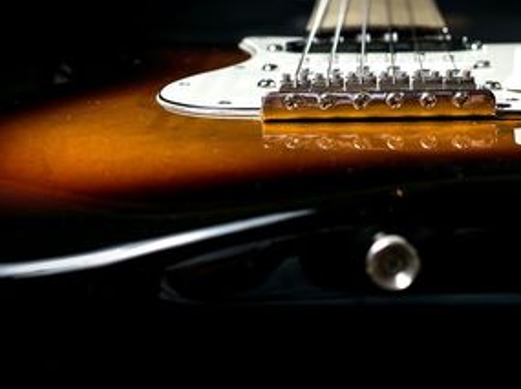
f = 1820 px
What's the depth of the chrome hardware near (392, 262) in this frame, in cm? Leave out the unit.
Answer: 49.7
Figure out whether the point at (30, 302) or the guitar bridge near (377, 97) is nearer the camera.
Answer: point at (30, 302)
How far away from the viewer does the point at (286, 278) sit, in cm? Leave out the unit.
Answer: 49.8
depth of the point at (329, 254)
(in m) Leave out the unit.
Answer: 0.500
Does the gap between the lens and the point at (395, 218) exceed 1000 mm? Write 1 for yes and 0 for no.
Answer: 0
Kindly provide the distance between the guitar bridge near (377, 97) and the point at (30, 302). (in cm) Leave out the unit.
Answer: 14.6
